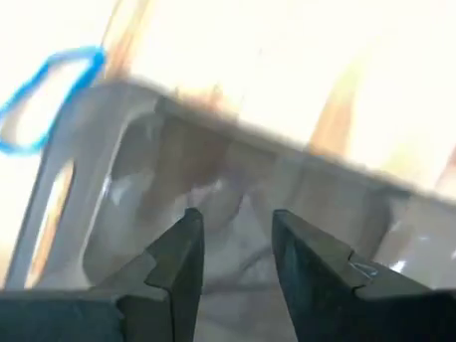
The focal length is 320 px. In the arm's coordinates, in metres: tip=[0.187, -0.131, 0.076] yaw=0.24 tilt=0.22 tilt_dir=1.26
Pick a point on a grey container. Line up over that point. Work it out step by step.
Grey container: pixel (188, 163)
Going straight down, the gripper lands at: (210, 174)
Offset right in the image ≈ -0.014 m
Offset up in the image ≈ 0.006 m
Image right, in the arm's axes = (cos(yaw), sin(yaw)) = (cos(0.24), sin(0.24)) = (0.971, 0.238)
Image up, in the arm's axes = (-sin(yaw), cos(yaw)) = (-0.238, 0.971)
Move = offset right × image right + offset up × image up = -0.014 × (0.971, 0.238) + 0.006 × (-0.238, 0.971) = (-0.015, 0.002) m
Goal = tip + move = (0.187, -0.131) + (-0.015, 0.002) = (0.172, -0.129) m
Distance to move = √((-0.015)² + 0.002²) = 0.015 m
Lined up to begin with (within 0.02 m)? 0.015 < 0.02, so yes
